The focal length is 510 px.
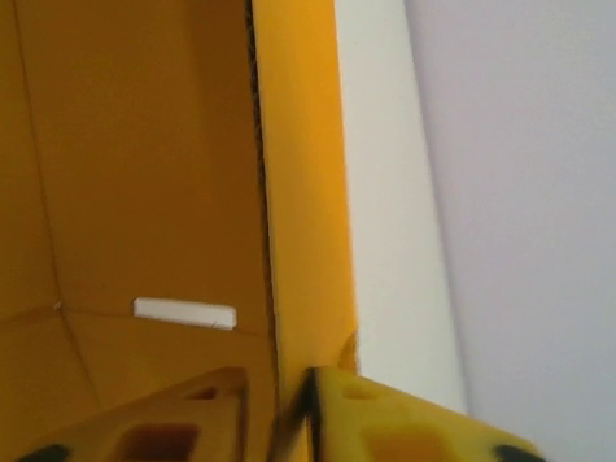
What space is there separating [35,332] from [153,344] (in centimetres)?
3.8

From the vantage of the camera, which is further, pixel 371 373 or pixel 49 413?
pixel 371 373

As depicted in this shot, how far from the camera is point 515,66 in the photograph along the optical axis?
42.1 cm

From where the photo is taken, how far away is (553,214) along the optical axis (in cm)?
46.5

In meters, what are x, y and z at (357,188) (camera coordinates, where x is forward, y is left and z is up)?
(0.363, -0.034, 0.030)

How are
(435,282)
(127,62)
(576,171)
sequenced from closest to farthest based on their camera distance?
1. (127,62)
2. (576,171)
3. (435,282)

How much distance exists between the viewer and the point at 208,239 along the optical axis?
0.138 meters

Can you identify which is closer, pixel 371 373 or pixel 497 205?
pixel 371 373

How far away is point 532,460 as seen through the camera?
0.212ft

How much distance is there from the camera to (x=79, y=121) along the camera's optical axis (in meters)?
0.143

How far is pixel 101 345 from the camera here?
0.160 meters

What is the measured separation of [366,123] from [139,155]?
259 millimetres

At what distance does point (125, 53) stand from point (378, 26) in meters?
0.302

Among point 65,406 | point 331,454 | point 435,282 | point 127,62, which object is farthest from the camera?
point 435,282

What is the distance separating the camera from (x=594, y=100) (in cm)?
40.5

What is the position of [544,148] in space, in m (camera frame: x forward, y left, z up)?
(0.441, -0.201, 0.071)

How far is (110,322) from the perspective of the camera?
0.157 meters

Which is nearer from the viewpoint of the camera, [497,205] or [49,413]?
[49,413]

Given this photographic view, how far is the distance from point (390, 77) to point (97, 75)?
1.049ft

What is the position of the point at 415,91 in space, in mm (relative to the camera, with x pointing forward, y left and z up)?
(470, -99, 130)

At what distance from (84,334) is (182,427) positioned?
105 mm

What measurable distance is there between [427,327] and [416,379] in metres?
0.052

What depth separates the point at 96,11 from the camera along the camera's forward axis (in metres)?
0.133
